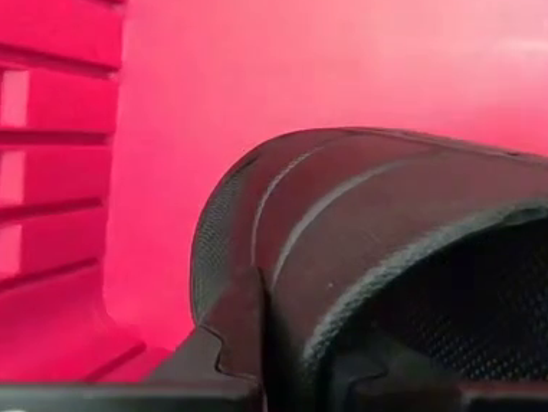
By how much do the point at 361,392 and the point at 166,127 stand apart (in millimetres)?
180

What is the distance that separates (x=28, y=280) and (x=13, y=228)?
0.025 m

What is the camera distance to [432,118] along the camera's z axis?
6.84 inches

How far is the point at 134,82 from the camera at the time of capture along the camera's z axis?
0.716 feet

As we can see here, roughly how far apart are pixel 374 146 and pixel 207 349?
0.251 ft

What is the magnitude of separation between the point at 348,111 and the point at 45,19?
0.130 metres

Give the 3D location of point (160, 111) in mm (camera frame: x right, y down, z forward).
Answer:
(-54, -45, 215)

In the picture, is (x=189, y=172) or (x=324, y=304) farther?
(x=189, y=172)

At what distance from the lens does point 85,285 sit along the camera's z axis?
0.223 meters

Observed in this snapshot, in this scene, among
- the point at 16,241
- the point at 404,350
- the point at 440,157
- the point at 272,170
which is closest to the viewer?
the point at 404,350

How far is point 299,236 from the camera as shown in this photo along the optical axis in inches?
3.85

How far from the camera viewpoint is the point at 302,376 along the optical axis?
0.070 m

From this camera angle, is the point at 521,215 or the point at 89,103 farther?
the point at 89,103

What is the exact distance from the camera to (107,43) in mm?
212

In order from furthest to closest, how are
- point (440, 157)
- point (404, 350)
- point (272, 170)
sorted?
point (272, 170) > point (440, 157) > point (404, 350)

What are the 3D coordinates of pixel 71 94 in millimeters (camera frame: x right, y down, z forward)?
(-91, -50, 199)

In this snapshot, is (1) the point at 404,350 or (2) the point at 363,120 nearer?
(1) the point at 404,350

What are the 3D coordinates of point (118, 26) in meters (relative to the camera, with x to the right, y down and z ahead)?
(-0.075, -0.086, 0.216)

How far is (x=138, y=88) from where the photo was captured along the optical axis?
218 millimetres

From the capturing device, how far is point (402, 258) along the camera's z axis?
7.2 cm

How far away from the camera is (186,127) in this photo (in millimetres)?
210

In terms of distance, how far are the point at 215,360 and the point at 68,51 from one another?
179 millimetres
